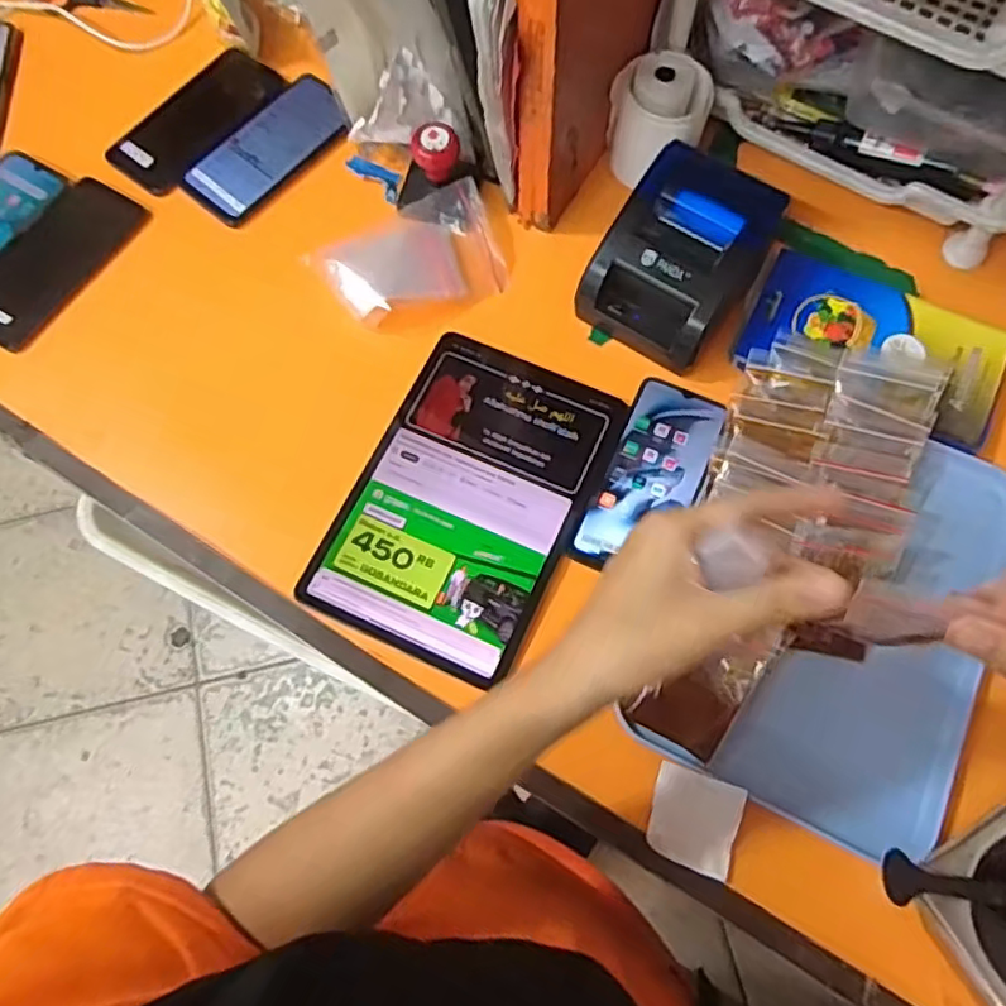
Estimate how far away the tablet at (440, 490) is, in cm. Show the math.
Opposite edges: (533, 364), (396, 647)
Actual size parallel to the image plane ≈ 24.0 cm
Size in the image = √((533 - 396)² + (647 - 364)²) = 314 px
Focal length ≈ 740 px
Depth = focal length × actual size / size in the image = 740 × 24.0 / 314 = 56.6 cm
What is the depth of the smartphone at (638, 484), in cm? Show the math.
Opposite edges: (678, 388), (599, 567)
Actual size parallel to the image plane ≈ 15.1 cm
Size in the image = √((678 - 599)² + (567 - 388)²) = 196 px
Depth = focal length × actual size / size in the image = 740 × 15.1 / 196 = 57.0 cm
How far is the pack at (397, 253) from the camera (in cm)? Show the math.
Opposite edges: (336, 296), (491, 228)
Actual size parallel to the image plane ≈ 14.1 cm
Size in the image = √((491 - 336)² + (296 - 228)²) = 169 px
Depth = focal length × actual size / size in the image = 740 × 14.1 / 169 = 61.7 cm
